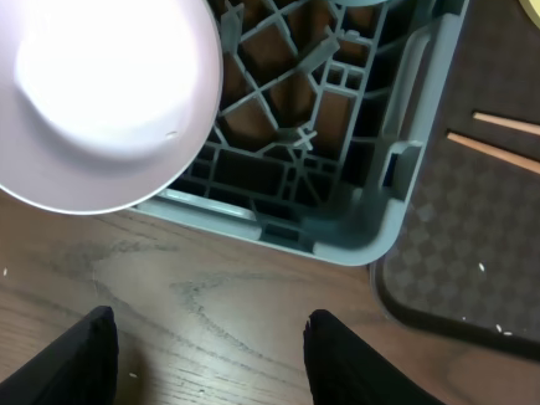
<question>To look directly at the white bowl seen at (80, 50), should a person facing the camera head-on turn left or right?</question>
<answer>right</answer>
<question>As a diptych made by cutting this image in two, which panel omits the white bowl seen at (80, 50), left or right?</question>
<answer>right</answer>
